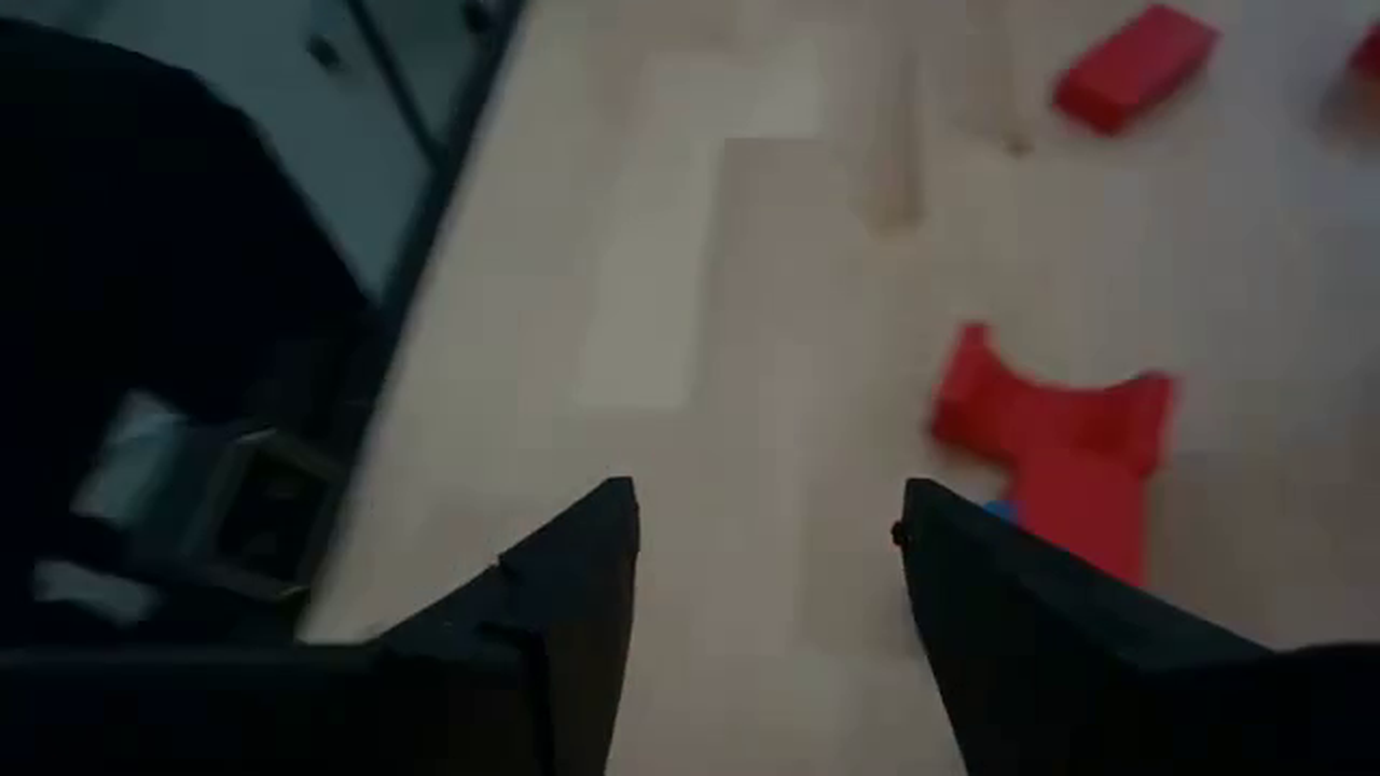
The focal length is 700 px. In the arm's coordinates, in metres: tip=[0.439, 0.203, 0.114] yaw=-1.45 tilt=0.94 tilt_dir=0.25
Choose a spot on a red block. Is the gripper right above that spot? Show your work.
Red block: pixel (1008, 417)
Where the gripper would land: (796, 659)
Gap right in the image: about 0.070 m
Gap up in the image: about 0.064 m
Image right, in the arm's axes = (cos(yaw), sin(yaw)) = (cos(-1.45), sin(-1.45)) = (0.121, -0.993)
Image up, in the arm's axes = (-sin(yaw), cos(yaw)) = (0.993, 0.121)
Move = gap right * image right + gap up * image up = 0.070 * (0.121, -0.993) + 0.064 * (0.993, 0.121) = (0.072, -0.062) m
New position = tip + move = (0.439, 0.203) + (0.072, -0.062) = (0.511, 0.141) m
Length of the move = sqrt(0.072^2 + (-0.062)^2) = 0.095 m
Lined up (within 0.02 m)? 0.095 >= 0.02, so no
